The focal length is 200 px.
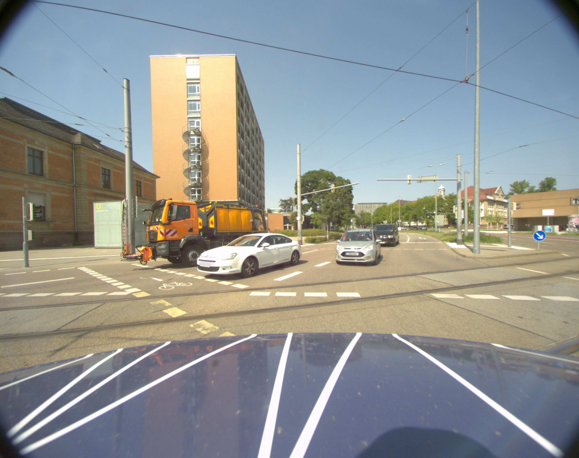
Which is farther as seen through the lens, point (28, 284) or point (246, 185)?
point (246, 185)

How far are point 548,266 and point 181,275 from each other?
607 inches

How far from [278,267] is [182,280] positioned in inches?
136

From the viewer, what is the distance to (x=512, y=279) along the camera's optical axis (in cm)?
661

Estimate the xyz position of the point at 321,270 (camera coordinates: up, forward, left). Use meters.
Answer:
(-1.71, 8.81, -1.32)

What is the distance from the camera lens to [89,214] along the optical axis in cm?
2272

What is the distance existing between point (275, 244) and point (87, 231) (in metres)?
26.2

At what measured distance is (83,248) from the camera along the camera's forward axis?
20.0 metres

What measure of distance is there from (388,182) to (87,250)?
27.8 meters

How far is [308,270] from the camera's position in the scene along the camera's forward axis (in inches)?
351

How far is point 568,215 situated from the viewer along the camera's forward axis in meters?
36.3

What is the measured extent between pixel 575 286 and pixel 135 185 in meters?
40.9

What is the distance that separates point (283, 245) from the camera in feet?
28.9

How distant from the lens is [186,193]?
41333mm

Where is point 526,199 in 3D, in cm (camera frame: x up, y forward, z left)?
(636, 4035, -4688)

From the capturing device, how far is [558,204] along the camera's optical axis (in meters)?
37.2

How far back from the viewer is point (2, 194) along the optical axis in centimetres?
1654

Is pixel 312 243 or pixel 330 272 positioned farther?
pixel 312 243

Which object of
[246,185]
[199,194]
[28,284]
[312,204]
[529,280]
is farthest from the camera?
[312,204]

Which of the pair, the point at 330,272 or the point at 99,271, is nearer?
the point at 330,272

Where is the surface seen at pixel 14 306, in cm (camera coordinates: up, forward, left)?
(-178, 485, 658)

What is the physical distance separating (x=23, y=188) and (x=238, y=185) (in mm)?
28867

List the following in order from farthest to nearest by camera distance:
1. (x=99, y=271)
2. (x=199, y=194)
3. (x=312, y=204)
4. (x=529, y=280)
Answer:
1. (x=312, y=204)
2. (x=199, y=194)
3. (x=99, y=271)
4. (x=529, y=280)
